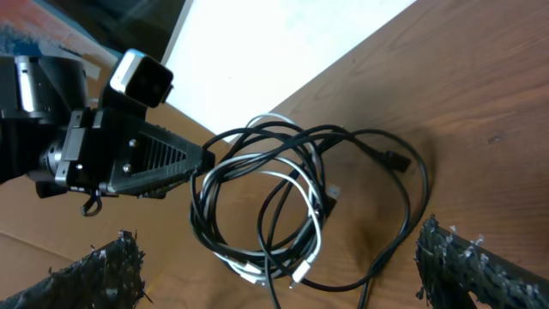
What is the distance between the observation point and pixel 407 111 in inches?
13.70

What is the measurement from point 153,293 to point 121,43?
2.811 ft

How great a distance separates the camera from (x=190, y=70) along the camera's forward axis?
2.969 ft

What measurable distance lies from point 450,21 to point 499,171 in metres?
0.256

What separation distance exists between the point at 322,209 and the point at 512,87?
20.6cm

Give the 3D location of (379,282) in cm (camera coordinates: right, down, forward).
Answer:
(9.8, 11.9, 25.3)

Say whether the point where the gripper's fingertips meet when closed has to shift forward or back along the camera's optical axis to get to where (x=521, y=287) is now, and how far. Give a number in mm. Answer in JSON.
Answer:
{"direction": "back", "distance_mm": 38}

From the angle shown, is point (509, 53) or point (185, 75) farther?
point (185, 75)

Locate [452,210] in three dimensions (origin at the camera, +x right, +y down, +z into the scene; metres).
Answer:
(0.152, 0.049, 0.233)

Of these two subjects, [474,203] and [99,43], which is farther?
[99,43]

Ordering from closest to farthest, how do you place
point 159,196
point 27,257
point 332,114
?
1. point 159,196
2. point 332,114
3. point 27,257

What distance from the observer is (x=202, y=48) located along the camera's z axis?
31.76 inches

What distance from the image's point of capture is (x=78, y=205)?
2.755ft

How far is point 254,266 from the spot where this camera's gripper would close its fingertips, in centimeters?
13.9

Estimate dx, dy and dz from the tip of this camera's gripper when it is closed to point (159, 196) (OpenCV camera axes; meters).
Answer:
(-0.104, 0.005, 0.161)

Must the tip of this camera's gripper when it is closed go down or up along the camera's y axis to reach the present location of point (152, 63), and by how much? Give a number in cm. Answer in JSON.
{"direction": "up", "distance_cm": 11.8}

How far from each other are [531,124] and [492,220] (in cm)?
8.4

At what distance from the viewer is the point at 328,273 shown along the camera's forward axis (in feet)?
1.018

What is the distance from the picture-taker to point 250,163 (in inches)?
8.93

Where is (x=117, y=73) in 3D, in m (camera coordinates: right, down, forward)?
(-0.139, -0.072, 0.249)

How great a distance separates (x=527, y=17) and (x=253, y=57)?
591 millimetres

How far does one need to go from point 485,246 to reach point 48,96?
1.272 ft

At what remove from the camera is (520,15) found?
28.6 cm

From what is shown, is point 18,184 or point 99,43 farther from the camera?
point 99,43

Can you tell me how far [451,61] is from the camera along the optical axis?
13.00 inches

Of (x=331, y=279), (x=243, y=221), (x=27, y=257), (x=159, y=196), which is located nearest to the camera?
(x=159, y=196)

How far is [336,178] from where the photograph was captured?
396mm
